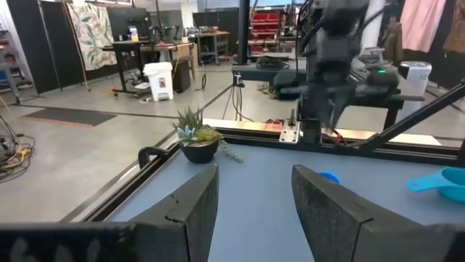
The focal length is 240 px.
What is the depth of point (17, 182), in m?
2.115
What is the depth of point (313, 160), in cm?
59.2
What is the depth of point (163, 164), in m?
0.606
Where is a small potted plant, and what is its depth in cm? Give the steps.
Position in the image: (200, 140)
Edges: (187, 158), (215, 131)
Size in the image = sqrt((215 - 187)^2 + (158 - 131)^2) = 39 px
Actual size: about 9.8 cm
Distance = focal length * actual size / size in the image = 240 * 9.8 / 39 = 60.3 cm
